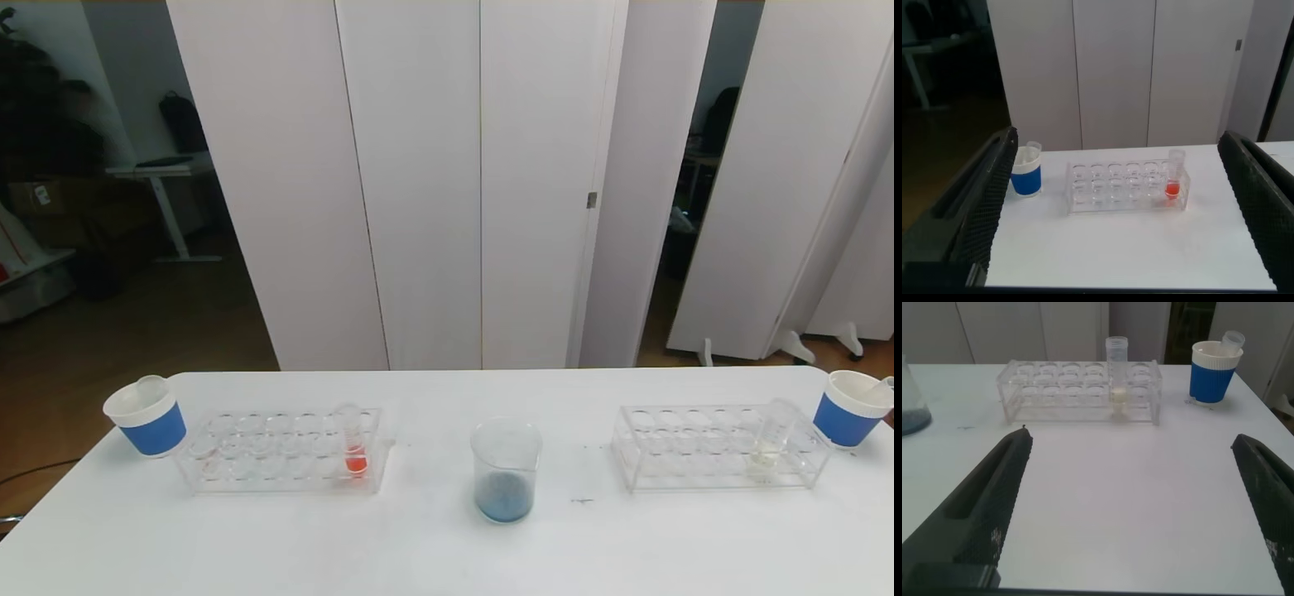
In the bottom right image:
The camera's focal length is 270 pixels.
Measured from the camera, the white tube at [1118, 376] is 38.0 cm away.
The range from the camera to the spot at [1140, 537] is 26.0 cm.
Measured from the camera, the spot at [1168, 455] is 35.5 cm away.
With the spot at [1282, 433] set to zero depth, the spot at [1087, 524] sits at -11.2 cm.
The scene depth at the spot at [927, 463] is 35.9 cm.
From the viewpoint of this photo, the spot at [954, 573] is 6.3 cm away.
